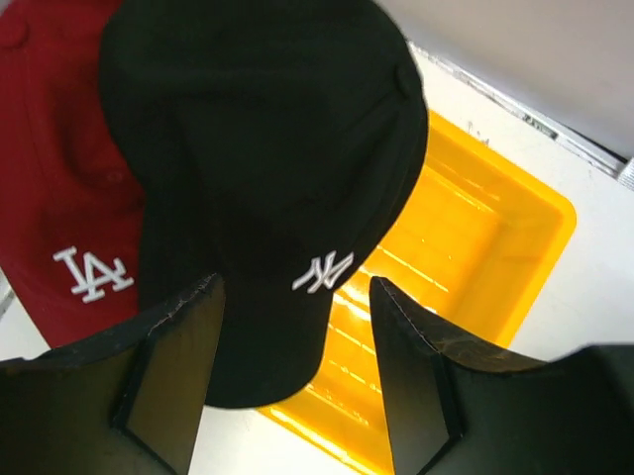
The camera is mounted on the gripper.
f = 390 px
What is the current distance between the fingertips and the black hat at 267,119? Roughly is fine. 74 mm
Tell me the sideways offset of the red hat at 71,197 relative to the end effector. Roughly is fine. left: 109 mm
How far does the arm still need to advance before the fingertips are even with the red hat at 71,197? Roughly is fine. 50 mm
